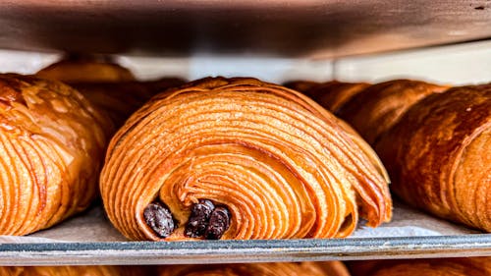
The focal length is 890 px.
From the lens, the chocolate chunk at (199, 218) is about 27.1 centimeters away.
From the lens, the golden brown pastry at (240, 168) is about 27.3 centimeters away.
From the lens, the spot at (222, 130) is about 27.3 centimeters away.
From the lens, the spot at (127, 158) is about 27.8 centimeters away.
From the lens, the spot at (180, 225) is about 27.3 centimeters away.
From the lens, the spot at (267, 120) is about 27.4 centimeters away.
